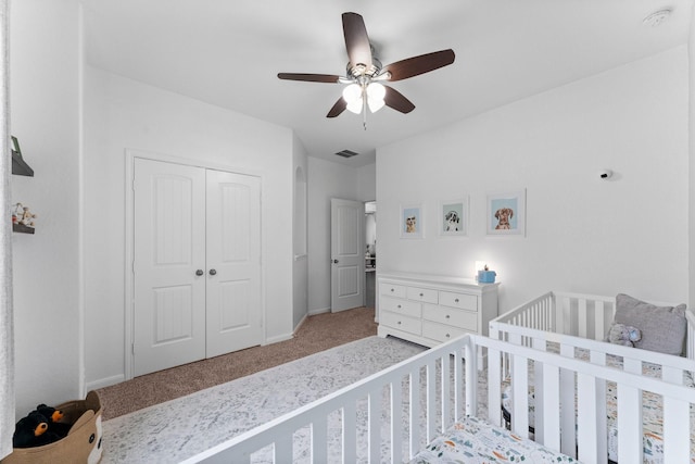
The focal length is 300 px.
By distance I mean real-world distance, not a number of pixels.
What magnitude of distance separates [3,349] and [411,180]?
3.66m

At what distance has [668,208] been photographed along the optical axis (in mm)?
2115

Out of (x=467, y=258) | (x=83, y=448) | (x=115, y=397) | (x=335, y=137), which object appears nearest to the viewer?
(x=83, y=448)

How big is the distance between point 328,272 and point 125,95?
3357 mm

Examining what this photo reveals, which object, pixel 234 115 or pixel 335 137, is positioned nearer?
pixel 234 115

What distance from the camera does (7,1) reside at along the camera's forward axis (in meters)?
0.70

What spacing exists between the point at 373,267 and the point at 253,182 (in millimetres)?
3617

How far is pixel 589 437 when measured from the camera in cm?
107

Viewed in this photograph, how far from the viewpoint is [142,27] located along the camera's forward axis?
1.89m

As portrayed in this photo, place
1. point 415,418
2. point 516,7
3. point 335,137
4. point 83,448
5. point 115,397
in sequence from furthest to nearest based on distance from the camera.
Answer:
point 335,137
point 115,397
point 516,7
point 83,448
point 415,418

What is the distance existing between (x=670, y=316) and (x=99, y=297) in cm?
397

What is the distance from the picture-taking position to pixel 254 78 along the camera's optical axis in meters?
2.48

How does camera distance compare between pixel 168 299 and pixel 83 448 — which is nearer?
pixel 83 448

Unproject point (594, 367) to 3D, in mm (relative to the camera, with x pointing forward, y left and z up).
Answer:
(1055, -879, -483)

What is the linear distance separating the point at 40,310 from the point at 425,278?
2.95 meters

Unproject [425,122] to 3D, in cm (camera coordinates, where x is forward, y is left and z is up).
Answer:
(336, -88, 124)

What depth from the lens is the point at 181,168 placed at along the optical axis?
9.15 feet

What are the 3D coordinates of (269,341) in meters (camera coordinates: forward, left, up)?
(3.35, 0.88, -1.24)

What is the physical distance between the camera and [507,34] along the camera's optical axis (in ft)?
6.31

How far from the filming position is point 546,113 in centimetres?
268

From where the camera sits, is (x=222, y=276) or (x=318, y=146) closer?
(x=222, y=276)

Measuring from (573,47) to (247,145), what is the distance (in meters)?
2.93

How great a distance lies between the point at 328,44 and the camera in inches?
79.7
